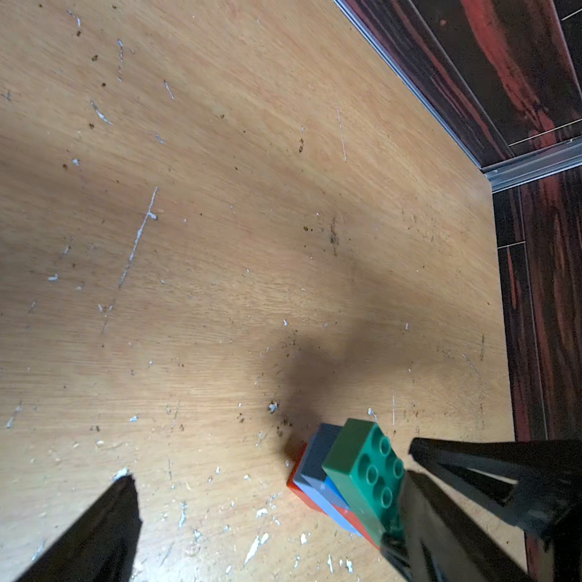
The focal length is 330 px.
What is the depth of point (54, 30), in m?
0.171
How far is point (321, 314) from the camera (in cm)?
28.1
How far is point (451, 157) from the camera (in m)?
0.547
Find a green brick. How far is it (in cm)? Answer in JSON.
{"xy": [364, 467], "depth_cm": 16.4}
